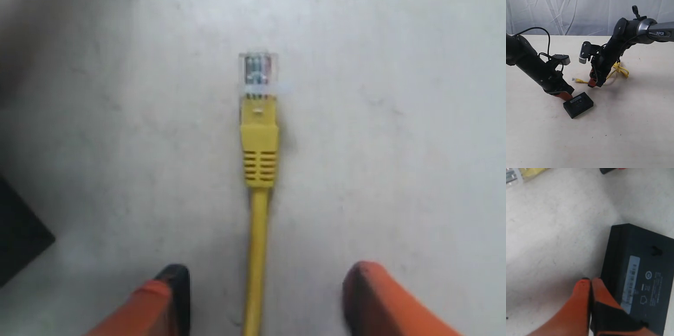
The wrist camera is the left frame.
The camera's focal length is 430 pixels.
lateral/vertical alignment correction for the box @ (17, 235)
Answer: 7.1 cm left, then 1.6 cm up
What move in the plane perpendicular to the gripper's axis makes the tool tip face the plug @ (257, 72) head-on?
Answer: 0.4 cm left, then 5.8 cm up
